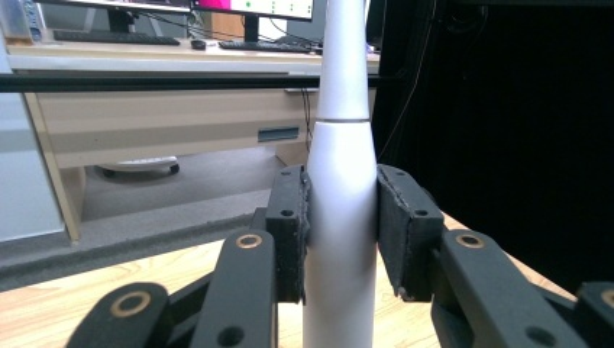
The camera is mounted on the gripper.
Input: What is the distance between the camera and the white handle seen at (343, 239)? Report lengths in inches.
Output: 3.7 in
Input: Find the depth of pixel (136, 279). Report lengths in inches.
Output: 14.7 in
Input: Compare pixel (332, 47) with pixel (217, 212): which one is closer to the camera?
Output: Pixel (332, 47)
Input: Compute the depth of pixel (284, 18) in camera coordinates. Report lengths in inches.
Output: 62.5 in
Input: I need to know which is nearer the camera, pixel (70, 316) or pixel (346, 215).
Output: Pixel (346, 215)
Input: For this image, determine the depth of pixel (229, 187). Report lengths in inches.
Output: 65.6 in
